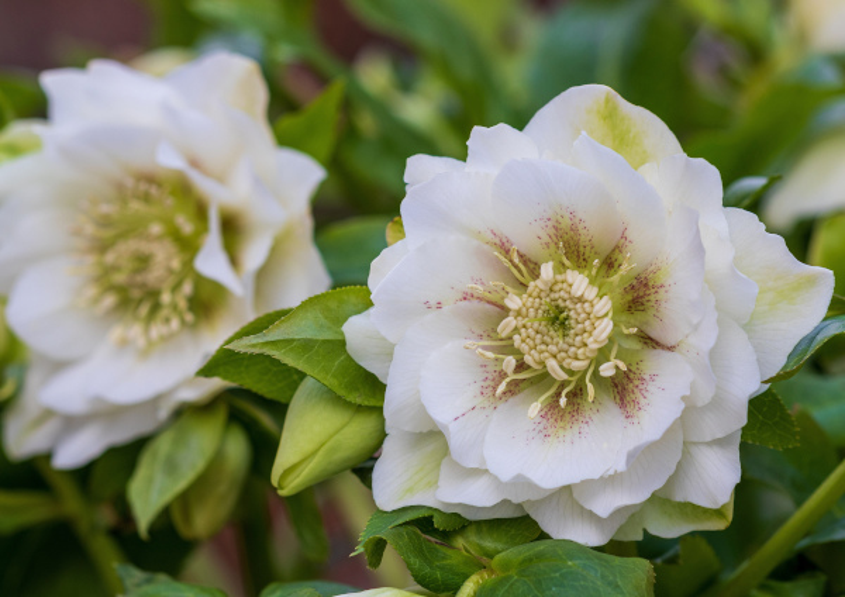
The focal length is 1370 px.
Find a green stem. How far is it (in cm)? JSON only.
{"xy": [85, 524], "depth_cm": 25.7}
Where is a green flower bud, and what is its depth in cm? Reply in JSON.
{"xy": [214, 487], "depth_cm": 22.8}
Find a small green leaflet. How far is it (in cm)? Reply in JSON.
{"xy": [321, 344], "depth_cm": 18.6}
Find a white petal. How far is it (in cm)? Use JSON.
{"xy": [776, 290], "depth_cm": 17.8}
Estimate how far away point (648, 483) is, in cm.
17.6
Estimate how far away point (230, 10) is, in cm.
28.3
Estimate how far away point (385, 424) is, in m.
0.190
